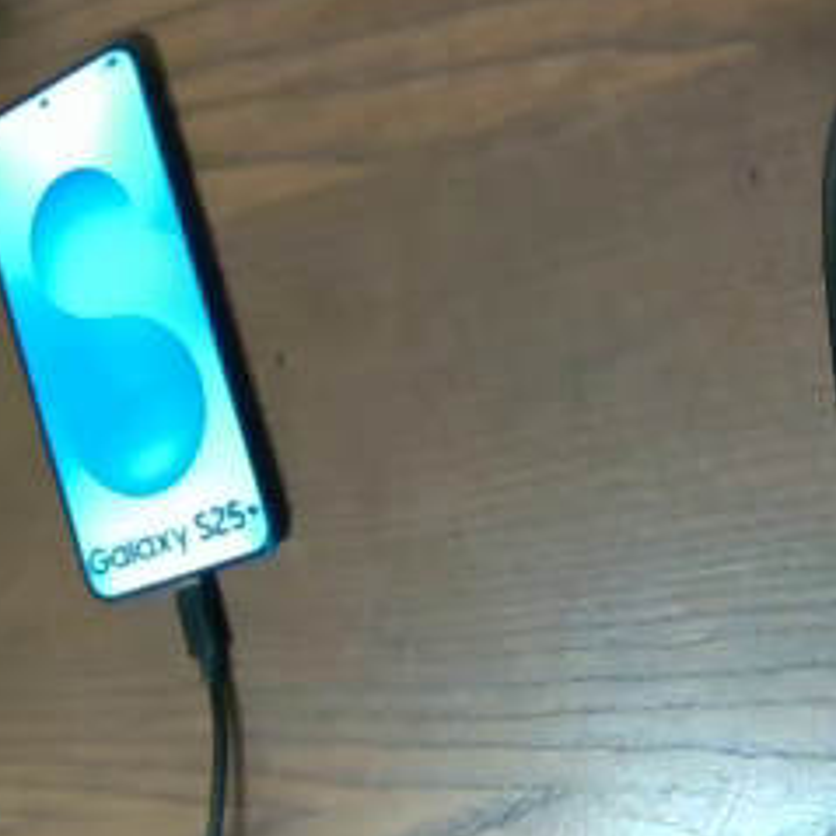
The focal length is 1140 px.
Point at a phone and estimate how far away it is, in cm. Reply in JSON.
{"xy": [78, 169], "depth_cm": 34.1}
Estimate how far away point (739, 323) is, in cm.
28.0
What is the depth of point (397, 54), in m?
0.306
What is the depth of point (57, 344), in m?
0.352
